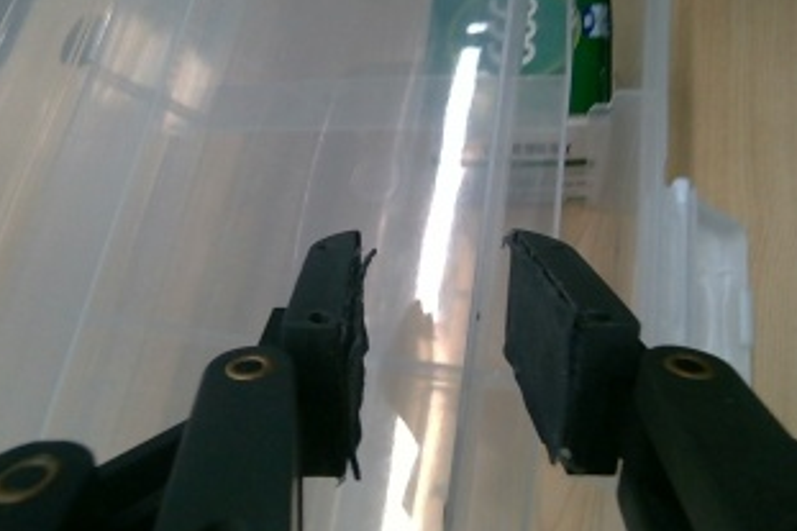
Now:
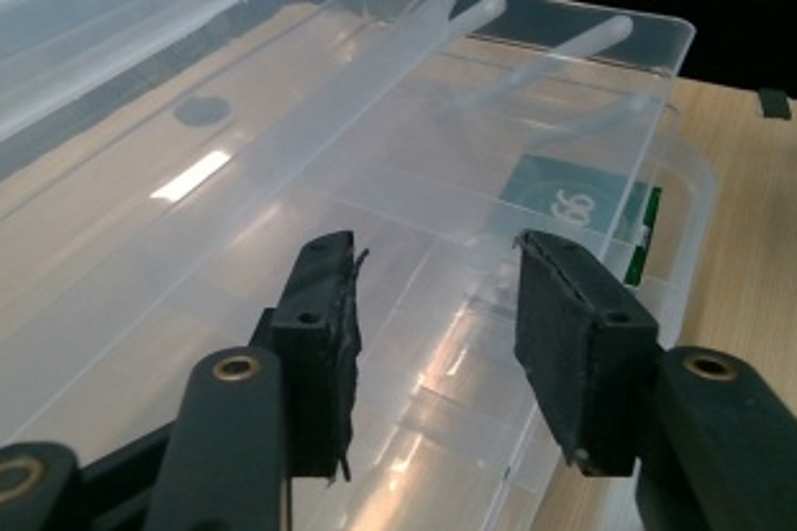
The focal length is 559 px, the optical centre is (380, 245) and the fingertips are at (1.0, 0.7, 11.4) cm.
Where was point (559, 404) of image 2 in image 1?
[545, 403]
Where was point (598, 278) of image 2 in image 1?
[580, 276]
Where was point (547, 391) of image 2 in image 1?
[533, 390]
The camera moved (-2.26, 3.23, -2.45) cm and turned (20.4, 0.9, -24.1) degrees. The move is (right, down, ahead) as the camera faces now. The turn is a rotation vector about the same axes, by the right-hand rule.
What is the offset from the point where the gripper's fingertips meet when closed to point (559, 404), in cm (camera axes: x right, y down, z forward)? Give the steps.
In image 1: (545, 403)
Lens distortion: small
Corrected for the turn = (545, 403) rotated by (-20.4, -0.9, 24.1) degrees = (427, 716)
Parallax in y = 716 - 404 = 312 px
Pixels from centre = 716 - 245 = 471 px
Depth = (focal length * move down - pixels from centre * move ahead) / parallax = (559 * 3.23 - 471 * (-2.45)) / 312 = (1805.57 - (-1153.95)) / 312 = 2959.52 / 312 = 9.5 cm
Right of the camera = (x - centre x) * depth / focal length = (559 - 380) * 9.5 / 559 = 3.0 cm
Down from the camera = (y - centre y) * depth / focal length = (404 - 245) * 9.5 / 559 = 2.7 cm
From the fingertips = (right, down, depth) - fingertips = (3.0, 2.7, 9.5) - (1.0, 0.7, 11.4) = (2.0, 2.0, -1.9) cm
If I closed now, would that point be between the fingertips? maybe
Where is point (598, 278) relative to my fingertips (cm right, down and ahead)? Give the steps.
In image 1: (580, 276)
Lens distortion: small
Corrected for the turn = (580, 276) rotated by (-20.4, -0.9, 24.1) degrees = (515, 572)
Parallax in y = 572 - 278 = 294 px
Pixels from centre = 572 - 245 = 327 px
Depth = (focal length * move down - pixels from centre * move ahead) / parallax = (559 * 3.23 - 327 * (-2.45)) / 294 = (1805.57 - (-801.15)) / 294 = 2606.72 / 294 = 8.9 cm
Right of the camera = (x - centre x) * depth / focal length = (598 - 380) * 8.9 / 559 = 3.5 cm
Down from the camera = (y - centre y) * depth / focal length = (278 - 245) * 8.9 / 559 = 0.5 cm
From the fingertips = (right, down, depth) - fingertips = (3.5, 0.5, 8.9) - (1.0, 0.7, 11.4) = (2.5, -0.2, -2.5) cm
If I closed now, would that point be between the fingertips? maybe
